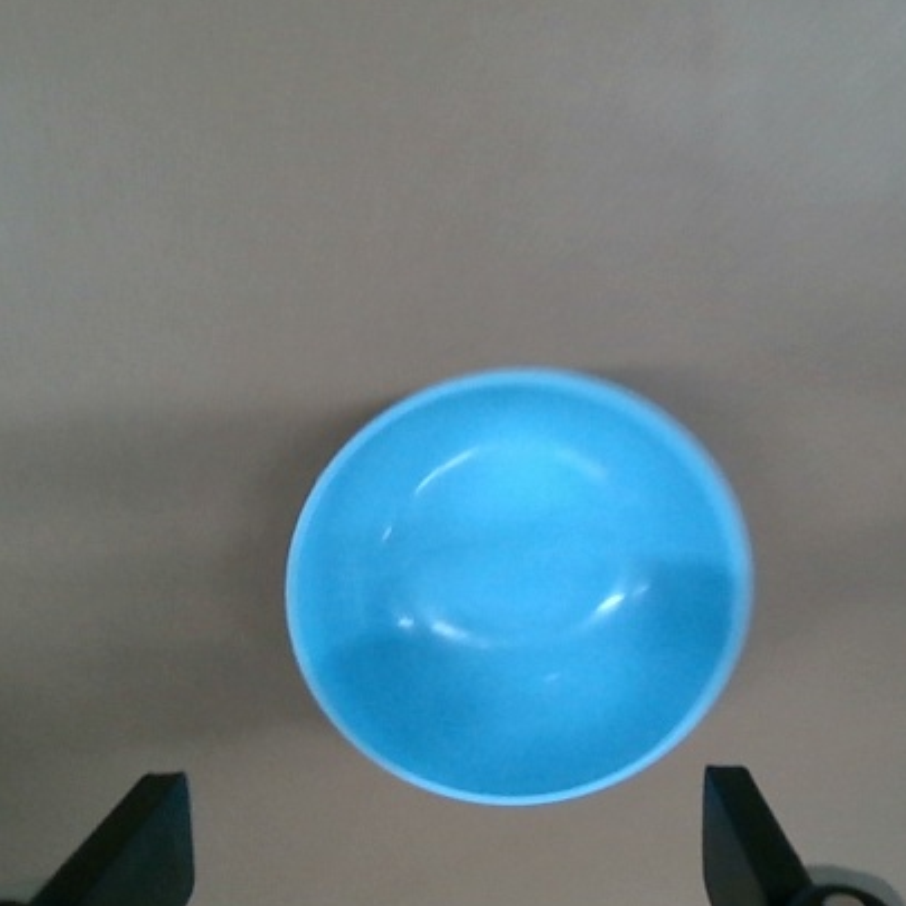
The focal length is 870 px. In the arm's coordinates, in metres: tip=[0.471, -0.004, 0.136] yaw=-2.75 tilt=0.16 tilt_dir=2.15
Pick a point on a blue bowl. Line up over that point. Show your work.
Blue bowl: at (522, 571)
Spot straight below the gripper: (462, 555)
Error right in the image ≈ 0.019 m
Error up in the image ≈ -0.007 m
Image right, in the arm's axes = (cos(yaw), sin(yaw)) = (cos(-2.75), sin(-2.75)) = (-0.924, -0.382)
Image up, in the arm's axes = (-sin(yaw), cos(yaw)) = (0.382, -0.924)
Move = error right × image right + error up × image up = 0.019 × (-0.924, -0.382) + (-0.007) × (0.382, -0.924) = (-0.020, -0.001) m
Target = tip + move = (0.471, -0.004) + (-0.020, -0.001) = (0.451, -0.005) m
Distance to move = √((-0.020)² + (-0.001)²) = 0.02002 m
Lined up to begin with (within 0.02 m)? 0.02002 ≥ 0.02, so no
